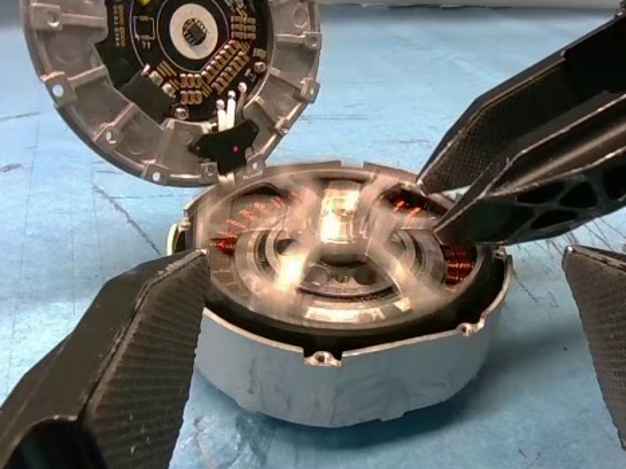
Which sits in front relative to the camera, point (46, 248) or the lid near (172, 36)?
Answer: the lid near (172, 36)
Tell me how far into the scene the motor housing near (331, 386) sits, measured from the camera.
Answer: roughly 12.0 centimeters
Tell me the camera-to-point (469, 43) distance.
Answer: roughly 46.5 centimeters
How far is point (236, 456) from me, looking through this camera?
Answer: roughly 13.0 centimeters
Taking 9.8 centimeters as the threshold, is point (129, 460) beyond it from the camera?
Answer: nope
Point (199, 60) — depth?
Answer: roughly 16.4 centimeters
